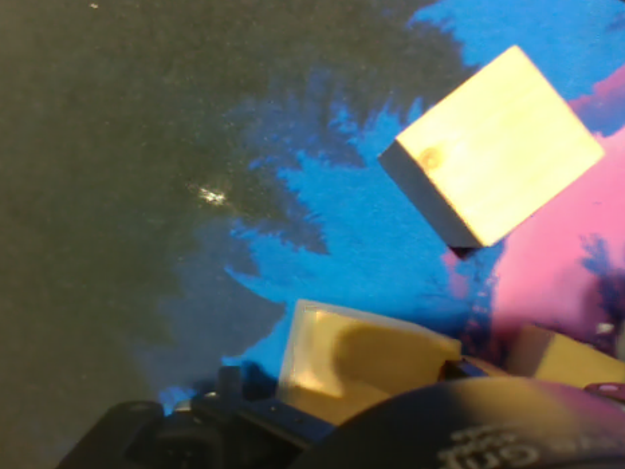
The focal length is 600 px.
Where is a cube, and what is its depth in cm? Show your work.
Pixel: (500, 145)
Opposite edges: (445, 98), (535, 210)
Span in the image = sqrt((535 - 445)^2 + (210 - 98)^2) = 144 px
True span ≈ 4.8 cm
Distance = focal length * true span / span in the image = 600 * 4.8 / 144 = 20.0 cm
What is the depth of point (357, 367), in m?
0.190
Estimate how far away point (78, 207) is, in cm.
26.2
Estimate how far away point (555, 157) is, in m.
0.206
